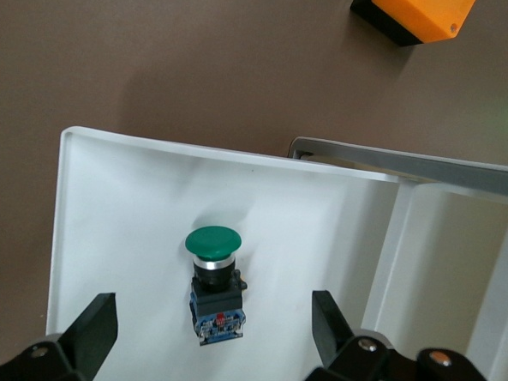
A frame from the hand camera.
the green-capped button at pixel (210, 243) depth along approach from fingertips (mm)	62
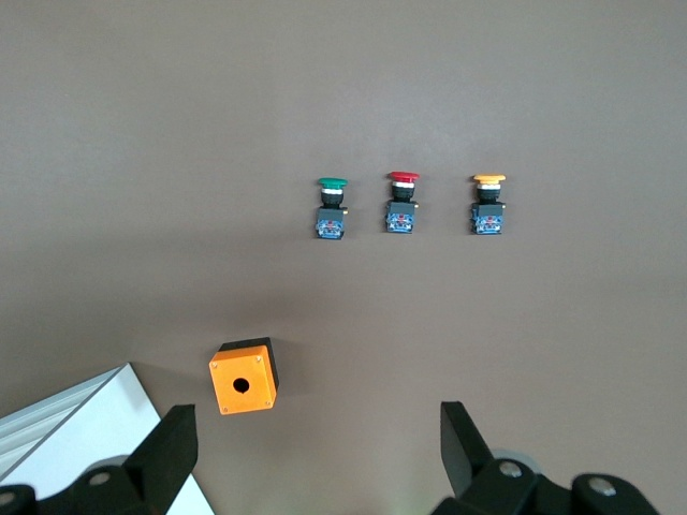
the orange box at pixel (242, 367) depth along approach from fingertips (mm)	365
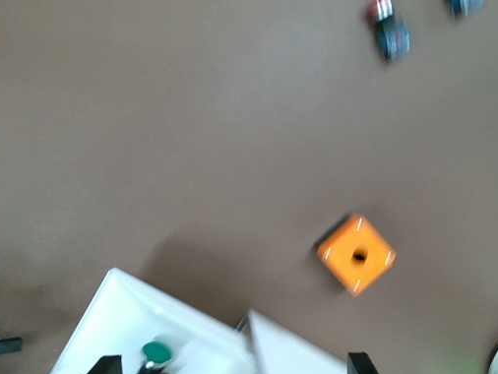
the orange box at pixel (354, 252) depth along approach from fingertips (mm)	359
